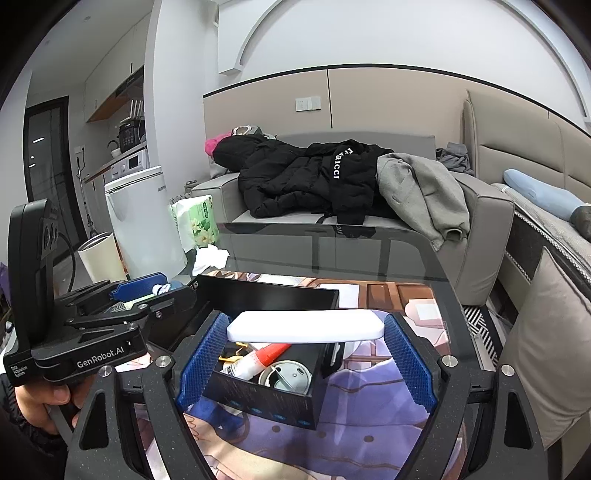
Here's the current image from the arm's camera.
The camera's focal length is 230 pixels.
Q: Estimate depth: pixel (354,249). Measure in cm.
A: Pixel (354,249) sits about 46.2 centimetres away.
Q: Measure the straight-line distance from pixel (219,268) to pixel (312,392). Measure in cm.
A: Roughly 34.5 centimetres.
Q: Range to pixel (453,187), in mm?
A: Roughly 691 millimetres.
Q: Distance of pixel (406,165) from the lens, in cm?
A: It's roughly 75.6 centimetres from the lens.
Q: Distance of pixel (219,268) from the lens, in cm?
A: About 41.9 centimetres.
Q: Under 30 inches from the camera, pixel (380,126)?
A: No.
